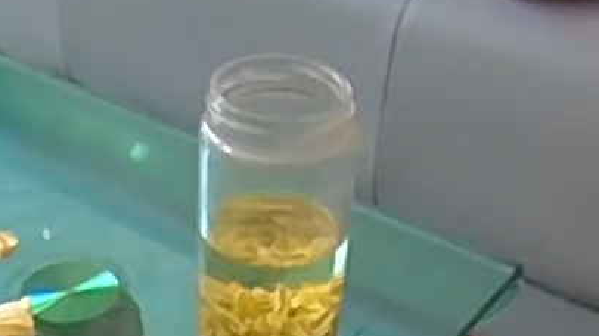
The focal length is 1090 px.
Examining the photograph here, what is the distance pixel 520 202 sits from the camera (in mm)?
956

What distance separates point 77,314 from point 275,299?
0.13 m

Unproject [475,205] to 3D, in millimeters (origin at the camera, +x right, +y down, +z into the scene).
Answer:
(157, 34, 973)

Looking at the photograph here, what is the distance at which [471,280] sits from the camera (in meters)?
0.65

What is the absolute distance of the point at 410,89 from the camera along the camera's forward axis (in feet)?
3.14

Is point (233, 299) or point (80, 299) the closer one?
point (233, 299)

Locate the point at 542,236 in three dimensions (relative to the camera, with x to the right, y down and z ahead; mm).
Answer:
(212, 60, 955)

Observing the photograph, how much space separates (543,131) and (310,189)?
0.45 meters

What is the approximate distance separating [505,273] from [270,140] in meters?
0.24

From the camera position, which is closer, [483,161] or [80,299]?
[80,299]

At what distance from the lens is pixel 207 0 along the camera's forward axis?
1.07m

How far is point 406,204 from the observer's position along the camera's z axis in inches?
39.33

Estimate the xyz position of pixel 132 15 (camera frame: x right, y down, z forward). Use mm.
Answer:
(-173, -158, 1129)

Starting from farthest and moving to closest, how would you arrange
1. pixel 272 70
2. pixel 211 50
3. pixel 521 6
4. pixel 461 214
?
pixel 211 50
pixel 461 214
pixel 521 6
pixel 272 70

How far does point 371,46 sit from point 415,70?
0.05 meters

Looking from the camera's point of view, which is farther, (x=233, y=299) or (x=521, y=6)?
(x=521, y=6)

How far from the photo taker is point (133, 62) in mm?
1165

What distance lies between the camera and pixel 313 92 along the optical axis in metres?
0.47

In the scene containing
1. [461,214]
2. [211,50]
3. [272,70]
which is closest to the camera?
[272,70]

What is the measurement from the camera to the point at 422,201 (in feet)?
3.25

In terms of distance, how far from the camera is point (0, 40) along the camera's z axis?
1267 mm

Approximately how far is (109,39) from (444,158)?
0.40 meters

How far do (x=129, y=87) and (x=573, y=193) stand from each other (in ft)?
1.63
